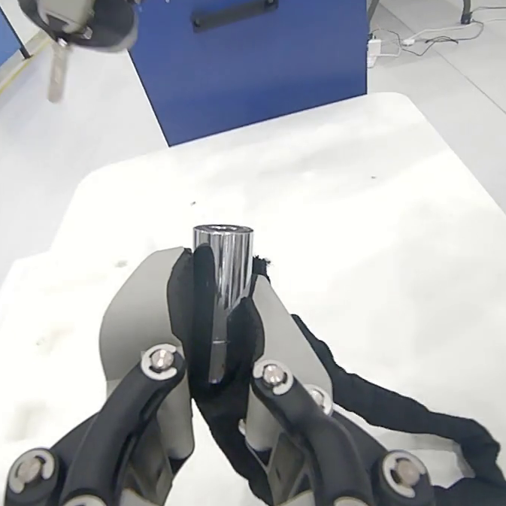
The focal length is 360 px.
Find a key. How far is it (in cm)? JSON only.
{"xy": [59, 73], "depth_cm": 17.6}
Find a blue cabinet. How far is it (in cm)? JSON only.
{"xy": [249, 32], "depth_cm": 58.2}
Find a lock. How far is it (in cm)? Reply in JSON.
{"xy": [223, 260], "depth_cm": 11.1}
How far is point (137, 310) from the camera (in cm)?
9.7
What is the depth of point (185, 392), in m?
0.09
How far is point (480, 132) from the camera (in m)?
1.39
